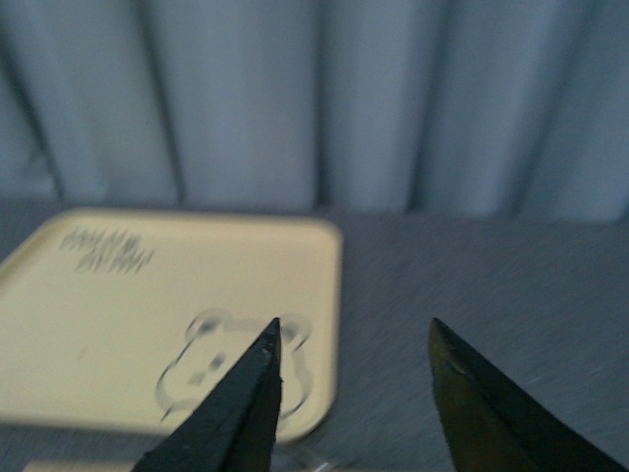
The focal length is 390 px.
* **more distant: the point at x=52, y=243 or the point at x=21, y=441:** the point at x=52, y=243
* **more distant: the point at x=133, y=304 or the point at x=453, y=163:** the point at x=453, y=163
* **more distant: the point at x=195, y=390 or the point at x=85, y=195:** the point at x=85, y=195
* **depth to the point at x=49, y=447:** 0.237 m
